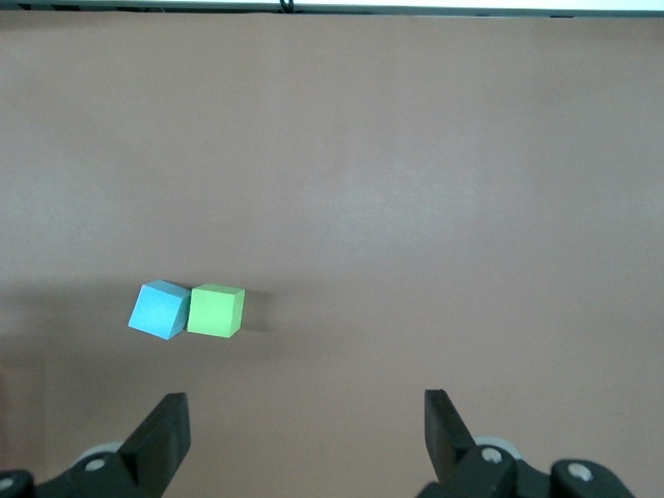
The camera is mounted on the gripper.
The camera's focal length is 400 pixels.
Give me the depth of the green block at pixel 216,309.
Estimated at 54.5 cm.
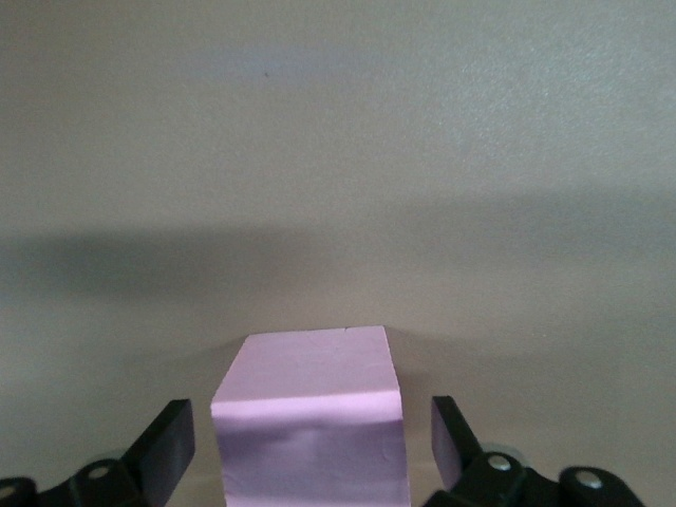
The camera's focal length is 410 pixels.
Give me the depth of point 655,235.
Estimated at 17.3 cm.
